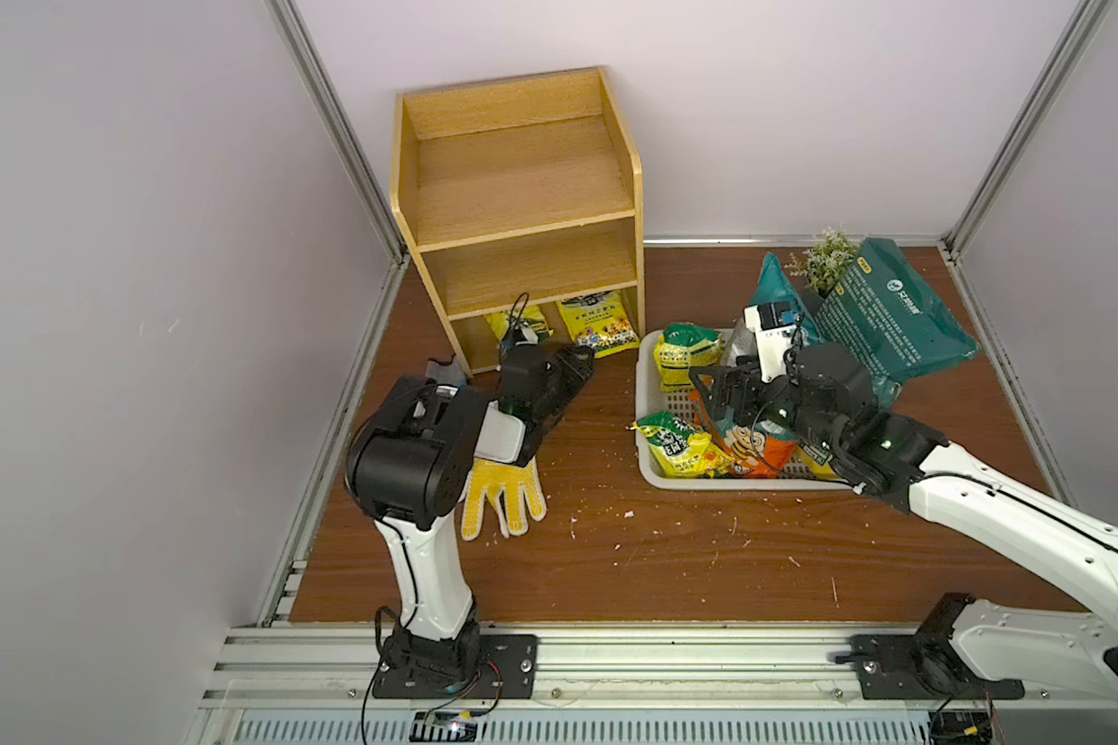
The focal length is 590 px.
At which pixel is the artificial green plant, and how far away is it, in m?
(823, 265), 0.968 m
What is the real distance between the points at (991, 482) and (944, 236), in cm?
89.0
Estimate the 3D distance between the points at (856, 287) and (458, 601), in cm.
63.9
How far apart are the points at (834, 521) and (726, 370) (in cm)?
36.7
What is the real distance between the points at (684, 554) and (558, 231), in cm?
49.5
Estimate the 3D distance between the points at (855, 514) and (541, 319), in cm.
60.3
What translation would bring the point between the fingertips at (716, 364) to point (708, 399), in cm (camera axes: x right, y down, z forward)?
-1.7, 3.4, -6.8
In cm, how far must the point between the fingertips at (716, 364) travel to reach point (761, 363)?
10.1
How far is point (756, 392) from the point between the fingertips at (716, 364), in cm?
10.3
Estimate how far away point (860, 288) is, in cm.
82.5
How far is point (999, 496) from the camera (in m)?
0.499
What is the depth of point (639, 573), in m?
0.828
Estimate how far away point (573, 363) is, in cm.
92.0
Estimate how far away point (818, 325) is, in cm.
86.4
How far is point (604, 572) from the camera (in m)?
0.829
